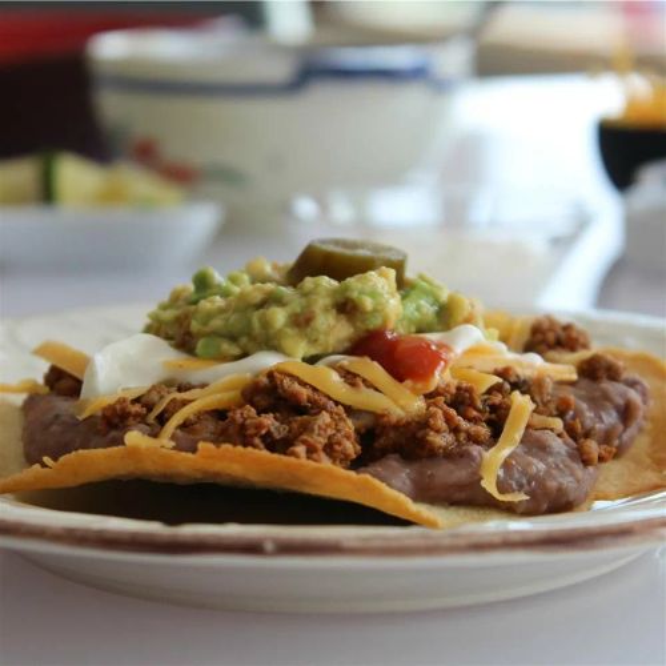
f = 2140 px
**Question:** How far off is the mashed avocado from whoever took this picture?
**Answer:** 435 millimeters

**Question:** If you measured straight from the shredded cheddar cheese at (x=340, y=388) to the mashed avocado at (x=300, y=311) with a ruler, what would you get?
**Answer:** 21 millimeters

**Question:** Camera-to-shredded cheddar cheese at (x=340, y=388) range?
**Answer:** 424 millimeters

**Question:** What's the distance from my viewpoint to the dollop of sour cream at (x=153, y=356)?
**Answer:** 448 millimeters

**Question:** What's the camera depth reading for pixel (x=123, y=95)?
**Answer:** 865 millimeters

**Question:** how far away is the dollop of sour cream at (x=153, y=356) from the blurred bowl in background at (x=264, y=112)
**Answer:** 415 millimeters

**Question:** Pixel (x=0, y=53) or the blurred bowl in background at (x=264, y=112): which one is nearer the camera?
**Answer:** the blurred bowl in background at (x=264, y=112)

**Question:** Is pixel (x=116, y=498) less than 270 millimeters from the camera?
**Answer:** no

